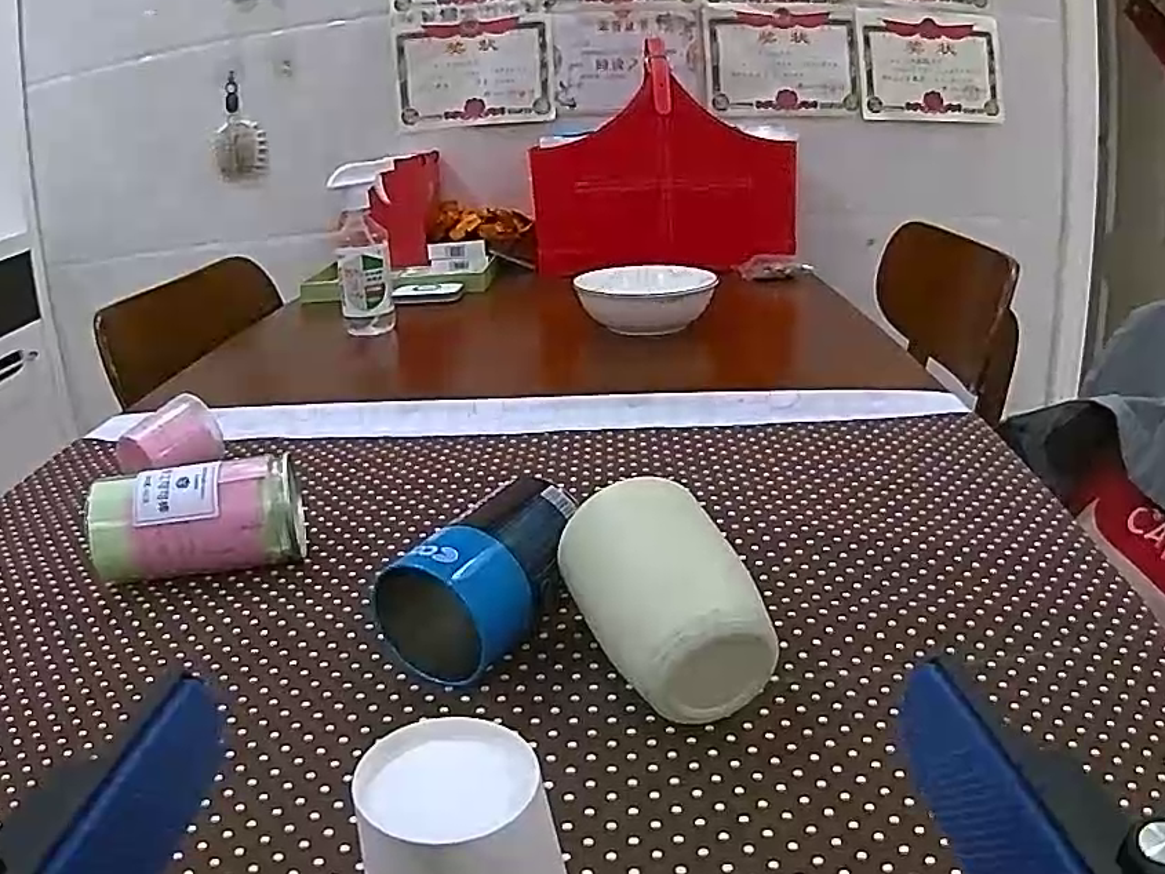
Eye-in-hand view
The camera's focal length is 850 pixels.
(1) If you cut the photo in half but wanted to keep the pink-green jar, which half would you keep, left or right?
Solution: Left.
(2) Once the photo is flipped top to bottom, which side of the frame holds the pink-green jar, left or right?
Solution: Left.
(3) To guard the pink cup at (170, 432) against a sideways collision with the pale green cup at (673, 600), on which side of the pink cup at (170, 432) should a bumper go, left or right?
Solution: Right.
(4) If a hook dragged the pink cup at (170, 432) horizontally until it reached the nearer side edge of the picture, would it move left or right?
Solution: Left.
